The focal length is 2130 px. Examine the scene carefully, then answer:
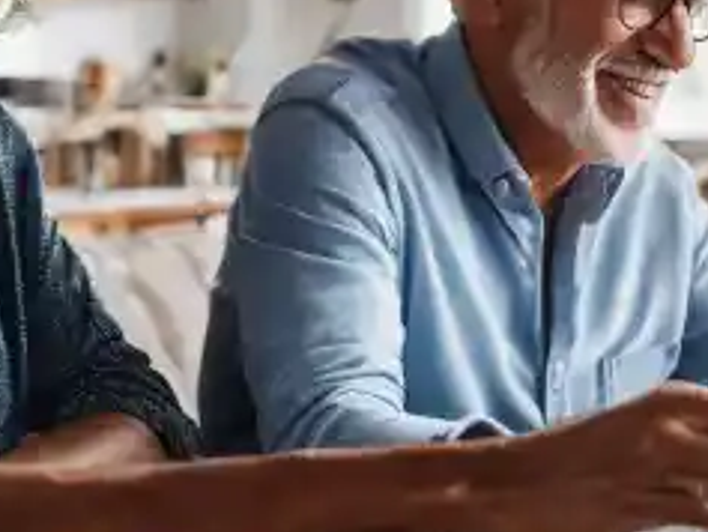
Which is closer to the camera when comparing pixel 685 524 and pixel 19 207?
pixel 685 524

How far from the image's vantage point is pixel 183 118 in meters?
6.28

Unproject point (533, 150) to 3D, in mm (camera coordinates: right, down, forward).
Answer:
(147, -94, 1738)

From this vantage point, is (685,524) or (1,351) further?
(1,351)

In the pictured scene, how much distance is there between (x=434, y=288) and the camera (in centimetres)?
162

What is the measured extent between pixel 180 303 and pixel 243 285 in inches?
15.0

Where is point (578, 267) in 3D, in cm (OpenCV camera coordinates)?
(18, 0, 173)

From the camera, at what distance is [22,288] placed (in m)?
1.64

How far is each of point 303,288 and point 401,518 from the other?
1.35ft

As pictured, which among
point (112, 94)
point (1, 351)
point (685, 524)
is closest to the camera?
point (685, 524)

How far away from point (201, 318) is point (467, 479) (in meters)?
0.86

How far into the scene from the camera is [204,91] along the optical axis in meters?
6.67

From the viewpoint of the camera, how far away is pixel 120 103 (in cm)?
643

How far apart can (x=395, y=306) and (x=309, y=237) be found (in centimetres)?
8

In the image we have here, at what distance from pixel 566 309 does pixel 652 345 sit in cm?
12

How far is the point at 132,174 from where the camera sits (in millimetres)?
6220

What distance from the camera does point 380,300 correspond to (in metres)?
1.49

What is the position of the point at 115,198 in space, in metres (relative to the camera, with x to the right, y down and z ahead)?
(-0.67, -0.19, 6.00)

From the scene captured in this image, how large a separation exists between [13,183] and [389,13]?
17.5ft

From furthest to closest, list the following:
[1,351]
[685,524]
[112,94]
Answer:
[112,94] > [1,351] > [685,524]

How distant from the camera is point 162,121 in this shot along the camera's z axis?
6.21 meters

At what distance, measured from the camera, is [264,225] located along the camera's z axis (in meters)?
1.53
